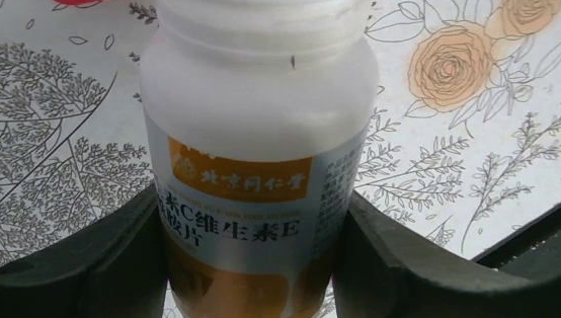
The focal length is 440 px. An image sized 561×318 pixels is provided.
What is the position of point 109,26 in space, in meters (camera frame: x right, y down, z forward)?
(-0.068, -0.053, 0.167)

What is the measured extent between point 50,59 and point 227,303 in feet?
0.415

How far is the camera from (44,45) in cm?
16.6

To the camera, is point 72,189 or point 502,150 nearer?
point 72,189

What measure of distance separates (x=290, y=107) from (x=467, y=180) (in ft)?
0.610

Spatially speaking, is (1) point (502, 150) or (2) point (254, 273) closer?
(2) point (254, 273)

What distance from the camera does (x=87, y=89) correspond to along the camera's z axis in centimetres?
17.8

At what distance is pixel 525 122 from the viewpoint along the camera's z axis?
219mm

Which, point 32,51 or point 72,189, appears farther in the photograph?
point 72,189

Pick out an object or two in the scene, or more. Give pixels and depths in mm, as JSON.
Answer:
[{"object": "white pill bottle", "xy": [261, 107], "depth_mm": 73}]

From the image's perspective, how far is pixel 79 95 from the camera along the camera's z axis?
17.9 cm

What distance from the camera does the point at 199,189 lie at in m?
0.085

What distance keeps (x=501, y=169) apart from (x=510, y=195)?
20 mm

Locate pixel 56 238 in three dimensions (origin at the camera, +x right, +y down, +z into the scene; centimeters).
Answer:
(-11.3, 4.0, 21.4)

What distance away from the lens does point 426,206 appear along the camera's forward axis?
238mm

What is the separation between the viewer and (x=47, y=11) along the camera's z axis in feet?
0.525

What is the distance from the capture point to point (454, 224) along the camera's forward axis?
247 mm

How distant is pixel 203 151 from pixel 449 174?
0.595 ft
